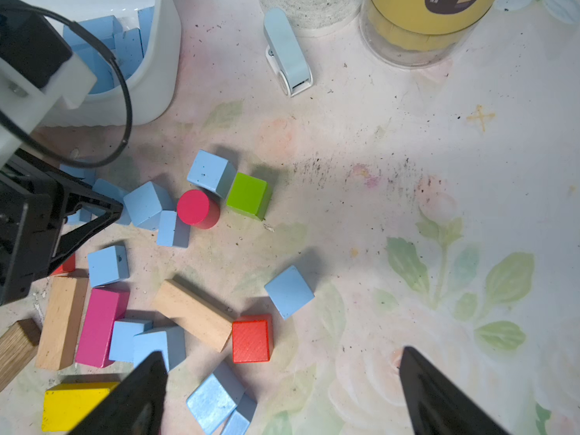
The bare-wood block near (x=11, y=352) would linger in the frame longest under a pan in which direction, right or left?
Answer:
Left.
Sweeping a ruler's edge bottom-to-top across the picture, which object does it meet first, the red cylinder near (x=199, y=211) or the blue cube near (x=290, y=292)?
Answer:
The blue cube.
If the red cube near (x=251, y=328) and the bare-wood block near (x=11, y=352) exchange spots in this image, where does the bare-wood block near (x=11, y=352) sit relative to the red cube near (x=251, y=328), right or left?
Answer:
Right.
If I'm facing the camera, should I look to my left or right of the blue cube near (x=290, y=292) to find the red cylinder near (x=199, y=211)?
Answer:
Right.
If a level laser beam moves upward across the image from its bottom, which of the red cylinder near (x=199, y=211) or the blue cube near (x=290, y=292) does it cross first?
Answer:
The blue cube.
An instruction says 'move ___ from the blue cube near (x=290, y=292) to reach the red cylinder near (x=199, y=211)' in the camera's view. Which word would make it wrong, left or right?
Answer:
Right.
